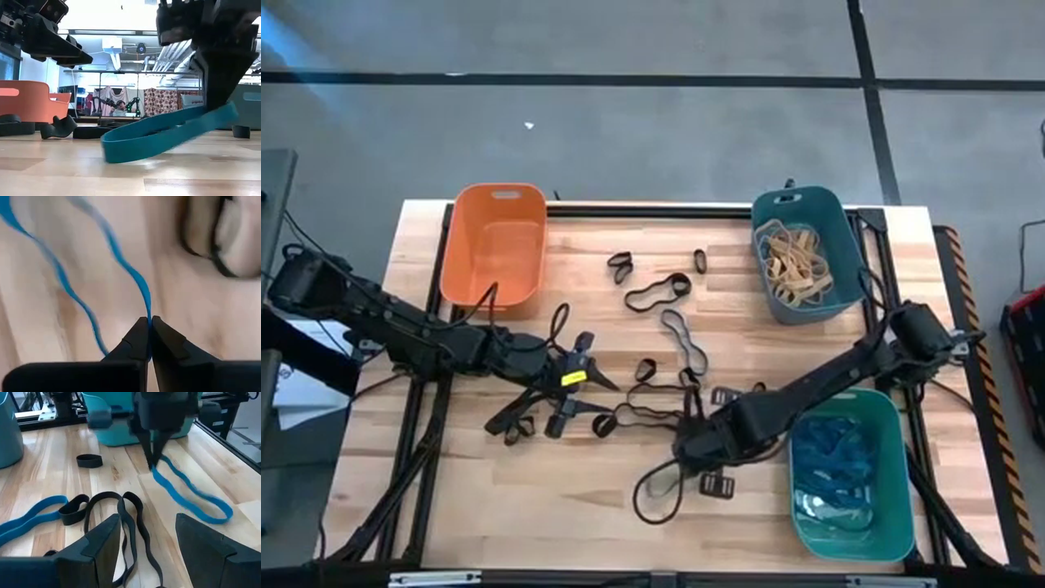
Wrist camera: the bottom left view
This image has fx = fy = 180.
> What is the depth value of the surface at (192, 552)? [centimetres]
The distance between the lens and the surface at (192, 552) is 8.3 centimetres.
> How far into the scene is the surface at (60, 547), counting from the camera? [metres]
From where the picture was taken, the surface at (60, 547) is about 0.237 metres away.
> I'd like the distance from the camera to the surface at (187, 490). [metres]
The surface at (187, 490) has a depth from the camera of 0.307 metres.
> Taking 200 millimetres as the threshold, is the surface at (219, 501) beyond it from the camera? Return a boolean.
true
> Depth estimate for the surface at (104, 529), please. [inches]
The surface at (104, 529) lies at roughly 3.2 inches from the camera.
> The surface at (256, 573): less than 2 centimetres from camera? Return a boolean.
false
